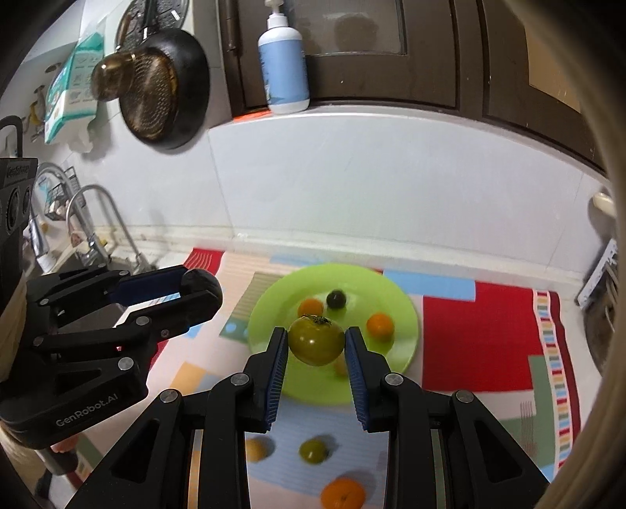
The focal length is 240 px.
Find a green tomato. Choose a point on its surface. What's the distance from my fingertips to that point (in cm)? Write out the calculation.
Where the fingertips would meet: at (318, 335), depth ~ 12.9 cm
Green tomato: at (316, 340), depth ~ 10.9 cm
Ahead = object depth - fingertip depth = 10.9 - 12.9 = -2.0 cm
Right of the fingertips ~ -0.1 cm
Down from the fingertips ~ -0.3 cm
Straight-line distance = sqrt(ahead**2 + right**2 + down**2) = sqrt((-2.0)**2 + (-0.1)**2 + (-0.3)**2) = 2.0 cm
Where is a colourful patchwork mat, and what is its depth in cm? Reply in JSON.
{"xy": [477, 337], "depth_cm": 27.0}
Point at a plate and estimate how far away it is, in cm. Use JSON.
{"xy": [403, 329], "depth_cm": 28.3}
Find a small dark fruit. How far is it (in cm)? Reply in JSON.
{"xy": [335, 298], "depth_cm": 32.0}
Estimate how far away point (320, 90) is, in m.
0.286
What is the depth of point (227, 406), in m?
0.062
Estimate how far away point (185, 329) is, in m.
0.106
